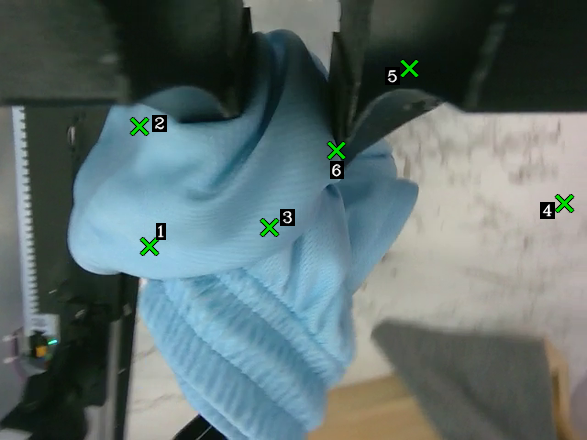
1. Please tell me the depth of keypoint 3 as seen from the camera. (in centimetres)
The camera is 11 centimetres from keypoint 3.
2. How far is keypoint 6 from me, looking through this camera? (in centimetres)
Somewhere near 11 centimetres.
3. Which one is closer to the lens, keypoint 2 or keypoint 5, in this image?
That would be keypoint 5.
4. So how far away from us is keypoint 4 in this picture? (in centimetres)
About 45 centimetres.
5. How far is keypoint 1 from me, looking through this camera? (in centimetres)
Its depth is about 11 centimetres.
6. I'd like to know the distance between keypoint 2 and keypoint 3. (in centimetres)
Just about 5 centimetres.
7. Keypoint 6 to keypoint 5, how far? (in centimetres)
Just about 6 centimetres.
